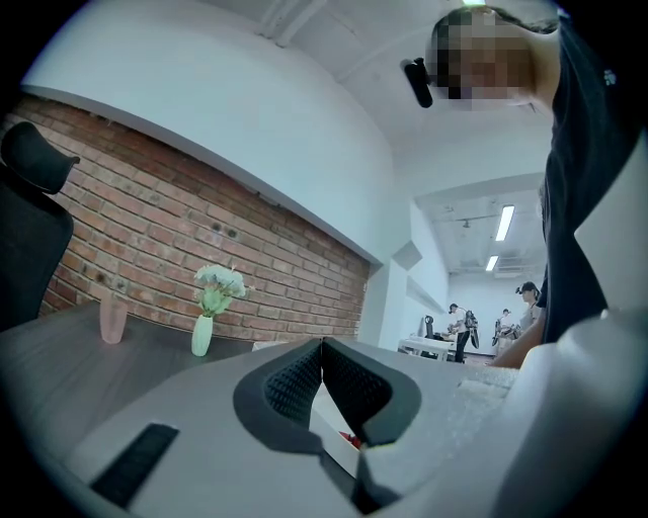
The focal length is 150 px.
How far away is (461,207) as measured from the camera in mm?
2119

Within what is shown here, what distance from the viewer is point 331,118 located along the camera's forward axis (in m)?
0.916

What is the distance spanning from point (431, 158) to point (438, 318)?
14.142 ft

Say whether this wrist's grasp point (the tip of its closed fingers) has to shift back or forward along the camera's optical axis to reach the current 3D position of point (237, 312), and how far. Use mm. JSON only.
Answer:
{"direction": "forward", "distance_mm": 501}

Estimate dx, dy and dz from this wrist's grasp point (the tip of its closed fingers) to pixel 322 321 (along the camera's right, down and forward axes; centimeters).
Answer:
(-1.7, 33.2, 82.2)

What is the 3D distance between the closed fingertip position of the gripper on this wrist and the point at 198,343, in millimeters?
490

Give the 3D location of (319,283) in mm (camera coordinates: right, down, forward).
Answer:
(-27, 144, 934)

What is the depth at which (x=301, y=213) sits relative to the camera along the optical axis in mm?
776

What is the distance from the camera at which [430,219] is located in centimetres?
265.8

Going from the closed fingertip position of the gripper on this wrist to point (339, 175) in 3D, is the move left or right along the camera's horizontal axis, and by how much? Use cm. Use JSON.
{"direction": "right", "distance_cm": 9.4}

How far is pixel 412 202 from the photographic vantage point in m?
1.264

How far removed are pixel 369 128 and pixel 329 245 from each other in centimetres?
142.7

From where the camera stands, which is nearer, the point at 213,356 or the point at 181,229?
the point at 213,356

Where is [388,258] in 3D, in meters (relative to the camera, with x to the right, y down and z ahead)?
(0.532, -0.016, 1.213)

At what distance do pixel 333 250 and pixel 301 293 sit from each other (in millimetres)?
373

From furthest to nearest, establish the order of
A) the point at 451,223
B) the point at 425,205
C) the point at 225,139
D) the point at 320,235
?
the point at 451,223 > the point at 425,205 > the point at 320,235 > the point at 225,139

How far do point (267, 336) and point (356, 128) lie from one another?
1.753m

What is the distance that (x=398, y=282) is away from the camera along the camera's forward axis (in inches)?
50.12

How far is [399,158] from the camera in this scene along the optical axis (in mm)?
1575

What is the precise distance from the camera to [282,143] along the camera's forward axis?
64.6 centimetres

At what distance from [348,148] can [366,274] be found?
1.034 m

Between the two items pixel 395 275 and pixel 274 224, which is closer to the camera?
pixel 274 224

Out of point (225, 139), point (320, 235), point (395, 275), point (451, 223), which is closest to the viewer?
point (225, 139)

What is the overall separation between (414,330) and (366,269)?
6.238 ft

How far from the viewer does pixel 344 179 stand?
3.106 ft

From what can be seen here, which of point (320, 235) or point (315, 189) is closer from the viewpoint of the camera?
point (315, 189)

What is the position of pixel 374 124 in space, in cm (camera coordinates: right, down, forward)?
(60.3, -163.1, 143.8)
